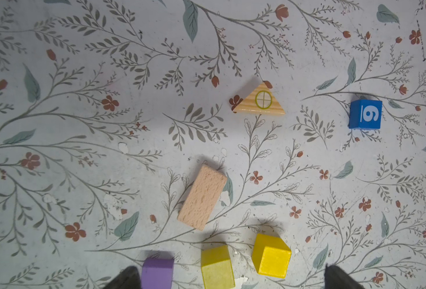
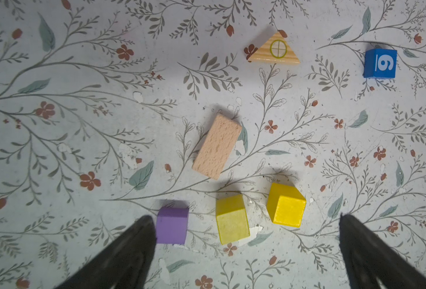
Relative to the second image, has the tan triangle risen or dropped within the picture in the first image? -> dropped
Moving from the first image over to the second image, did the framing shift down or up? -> down
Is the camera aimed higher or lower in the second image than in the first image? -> lower
